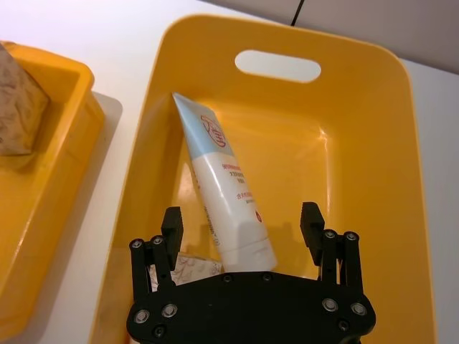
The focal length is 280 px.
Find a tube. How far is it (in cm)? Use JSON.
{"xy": [238, 229], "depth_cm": 20.8}
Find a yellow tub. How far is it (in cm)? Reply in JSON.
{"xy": [330, 141], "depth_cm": 32.9}
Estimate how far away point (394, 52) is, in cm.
39.2
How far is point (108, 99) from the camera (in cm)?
31.7
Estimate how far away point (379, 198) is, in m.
0.244
